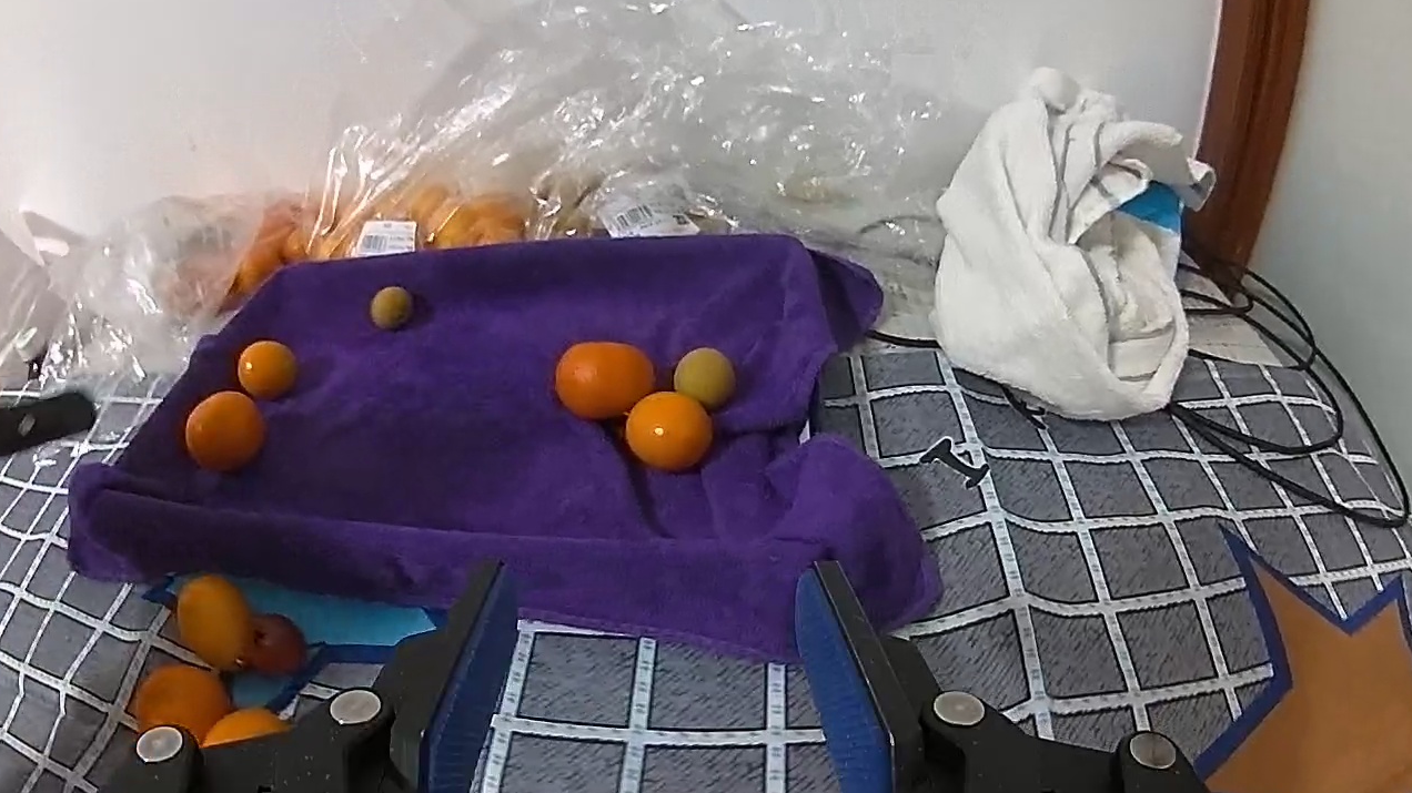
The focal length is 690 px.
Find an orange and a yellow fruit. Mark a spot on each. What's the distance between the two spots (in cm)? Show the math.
Orange: at (671, 425), depth ≈ 26.2 cm
Yellow fruit: at (213, 620), depth ≈ 21.1 cm
Offset across the image ≈ 18.8 cm
Depth offset = 26.2 - 21.1 = 5.1 cm
Distance = √(offset across the image² + depth offset²) = √(18.8² + 5.1²) = 19.5 cm
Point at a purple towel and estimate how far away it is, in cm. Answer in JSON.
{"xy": [423, 450], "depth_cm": 29.9}
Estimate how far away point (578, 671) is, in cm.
21.5
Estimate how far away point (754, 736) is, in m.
0.190
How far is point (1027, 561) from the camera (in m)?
0.213
